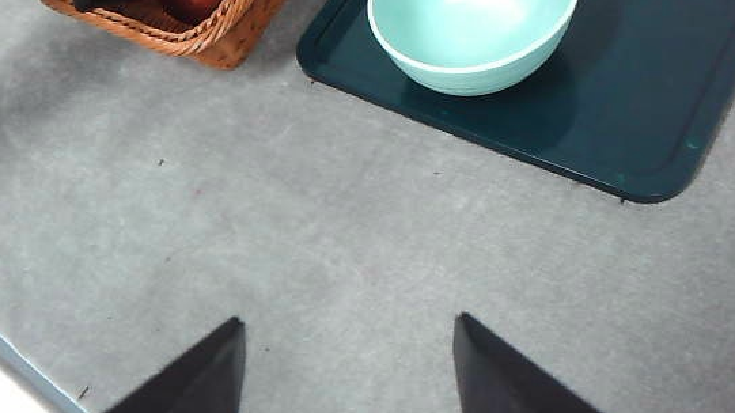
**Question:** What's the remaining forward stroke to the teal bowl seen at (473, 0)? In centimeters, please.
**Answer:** roughly 31.7 centimeters

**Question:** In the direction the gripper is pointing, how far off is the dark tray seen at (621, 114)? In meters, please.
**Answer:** roughly 0.238 meters

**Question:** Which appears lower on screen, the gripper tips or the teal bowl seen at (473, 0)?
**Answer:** the gripper tips

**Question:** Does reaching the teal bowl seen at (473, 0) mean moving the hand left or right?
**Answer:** right

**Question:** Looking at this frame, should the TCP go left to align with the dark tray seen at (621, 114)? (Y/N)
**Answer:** N

